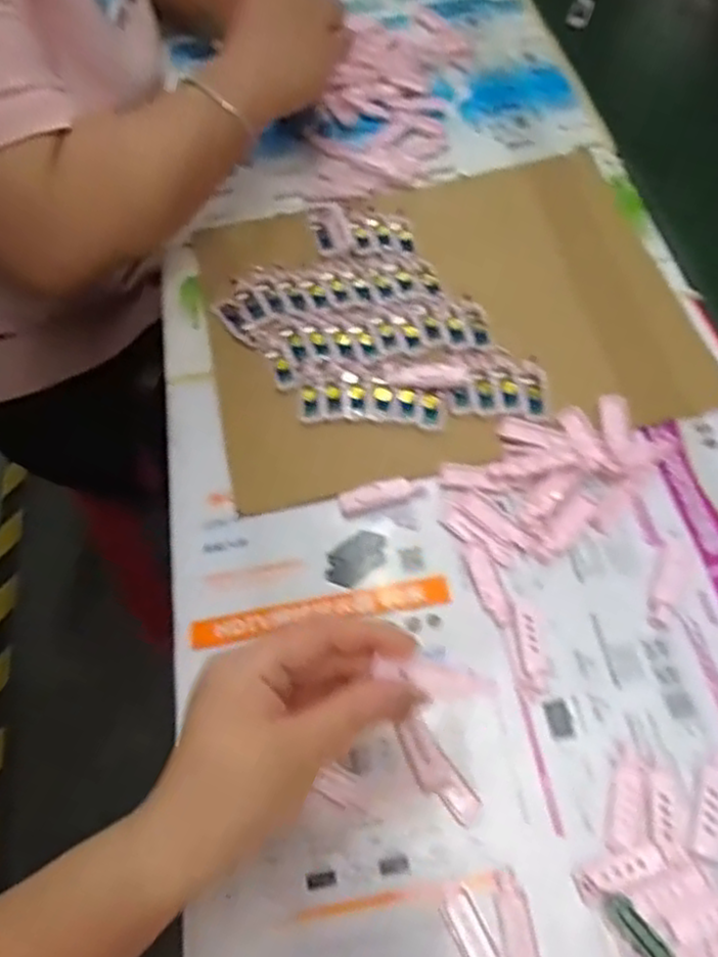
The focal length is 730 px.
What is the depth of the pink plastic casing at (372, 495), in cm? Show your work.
Edges: (338, 507), (415, 485)
Actual size: about 5.1 cm
Apparent size = sqrt((415 - 338)^2 + (507 - 485)^2) = 80 px
Depth = focal length * actual size / apparent size = 730 * 5.1 / 80 = 46.5 cm
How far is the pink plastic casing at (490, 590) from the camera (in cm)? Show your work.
Edges: (475, 544), (503, 628)
Actual size: about 5.2 cm
Apparent size = sqrt((503 - 475)^2 + (628 - 544)^2) = 89 px
Depth = focal length * actual size / apparent size = 730 * 5.2 / 89 = 42.7 cm
